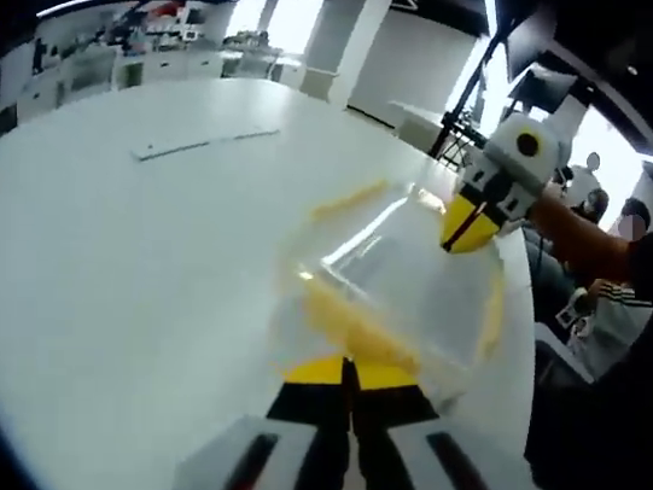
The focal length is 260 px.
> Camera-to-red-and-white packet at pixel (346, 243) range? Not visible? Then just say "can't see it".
can't see it
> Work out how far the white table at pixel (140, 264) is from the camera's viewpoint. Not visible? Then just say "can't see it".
17.7 cm
